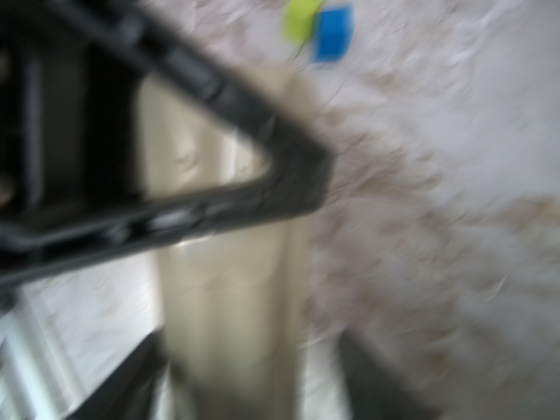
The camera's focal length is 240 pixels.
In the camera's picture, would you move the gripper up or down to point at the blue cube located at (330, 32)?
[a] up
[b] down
a
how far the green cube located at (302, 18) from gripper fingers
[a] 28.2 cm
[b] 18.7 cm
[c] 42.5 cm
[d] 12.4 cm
a
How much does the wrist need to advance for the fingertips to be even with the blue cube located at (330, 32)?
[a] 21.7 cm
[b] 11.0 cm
a
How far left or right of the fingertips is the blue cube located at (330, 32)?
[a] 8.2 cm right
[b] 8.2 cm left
a
